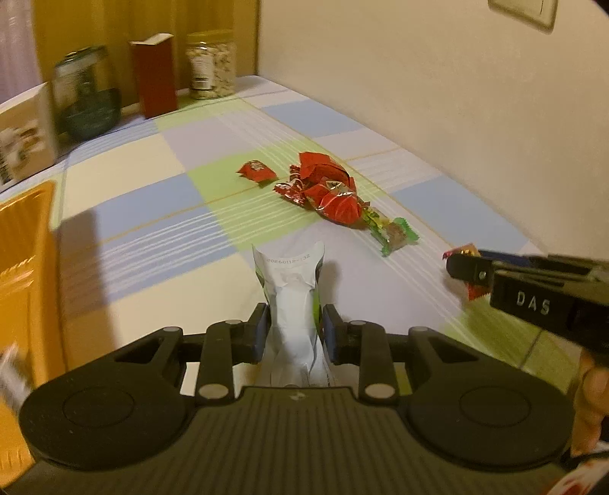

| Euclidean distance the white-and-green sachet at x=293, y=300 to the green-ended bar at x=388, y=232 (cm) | 13 |
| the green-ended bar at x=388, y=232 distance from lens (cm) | 24 |
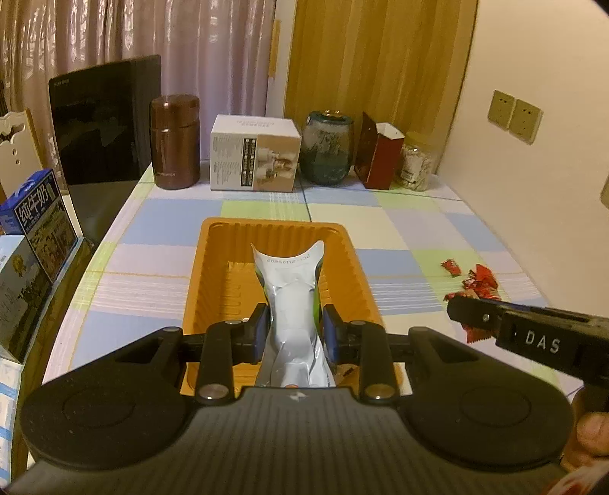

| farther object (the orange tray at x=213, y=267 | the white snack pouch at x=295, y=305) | orange tray |
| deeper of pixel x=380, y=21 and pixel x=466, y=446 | pixel x=380, y=21 |
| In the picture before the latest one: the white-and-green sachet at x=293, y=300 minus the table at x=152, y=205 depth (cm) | -12 |
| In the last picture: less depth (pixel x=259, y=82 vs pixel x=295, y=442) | pixel x=295, y=442 |
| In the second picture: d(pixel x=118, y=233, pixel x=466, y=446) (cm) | 55 |
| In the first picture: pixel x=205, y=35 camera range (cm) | 41 |
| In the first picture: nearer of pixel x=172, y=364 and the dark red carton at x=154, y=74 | pixel x=172, y=364 |
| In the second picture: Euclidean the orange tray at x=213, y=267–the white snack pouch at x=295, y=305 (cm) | 25 |
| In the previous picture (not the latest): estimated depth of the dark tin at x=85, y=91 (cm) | 33 |
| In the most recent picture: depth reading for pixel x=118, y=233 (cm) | 44 |
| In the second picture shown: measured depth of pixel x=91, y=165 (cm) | 71 |
